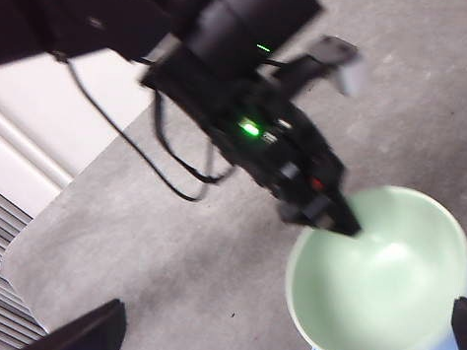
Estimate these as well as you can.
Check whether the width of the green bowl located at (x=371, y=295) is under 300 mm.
yep
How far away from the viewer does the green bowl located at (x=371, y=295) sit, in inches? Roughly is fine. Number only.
13
